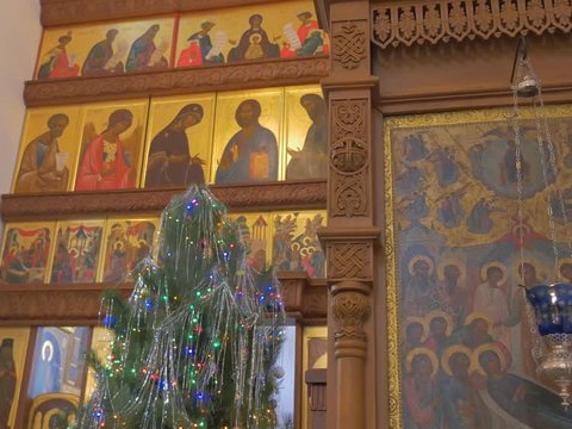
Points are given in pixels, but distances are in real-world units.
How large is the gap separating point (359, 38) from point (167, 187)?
20.3 feet

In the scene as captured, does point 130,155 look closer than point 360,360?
No

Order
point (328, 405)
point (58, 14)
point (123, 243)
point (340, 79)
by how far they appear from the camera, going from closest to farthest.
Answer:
1. point (328, 405)
2. point (340, 79)
3. point (123, 243)
4. point (58, 14)

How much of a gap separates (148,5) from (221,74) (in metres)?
2.10

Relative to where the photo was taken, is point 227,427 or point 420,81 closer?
point 420,81

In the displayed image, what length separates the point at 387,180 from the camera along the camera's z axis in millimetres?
3661

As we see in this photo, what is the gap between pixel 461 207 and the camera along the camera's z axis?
11.8 feet

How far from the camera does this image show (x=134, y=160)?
10206 mm

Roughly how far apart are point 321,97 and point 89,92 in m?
3.65

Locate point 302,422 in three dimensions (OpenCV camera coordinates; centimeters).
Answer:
(18, 240, 794)

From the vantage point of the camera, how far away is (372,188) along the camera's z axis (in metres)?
3.55

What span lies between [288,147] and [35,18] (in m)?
5.20

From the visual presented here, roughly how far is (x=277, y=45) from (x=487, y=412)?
8.27 metres

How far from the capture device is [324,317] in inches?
334

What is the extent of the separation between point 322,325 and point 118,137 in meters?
4.40

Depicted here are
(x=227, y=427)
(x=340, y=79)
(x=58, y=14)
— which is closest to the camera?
(x=340, y=79)

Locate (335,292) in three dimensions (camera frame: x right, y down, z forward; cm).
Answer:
(24, 37, 331)

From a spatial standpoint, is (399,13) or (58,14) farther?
(58,14)

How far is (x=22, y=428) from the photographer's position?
28.4ft

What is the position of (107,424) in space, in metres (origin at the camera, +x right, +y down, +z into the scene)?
(-1.50, 1.77, 5.72)

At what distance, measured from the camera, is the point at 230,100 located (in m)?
10.3

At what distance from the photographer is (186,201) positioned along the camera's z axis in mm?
6631

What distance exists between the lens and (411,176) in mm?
3688
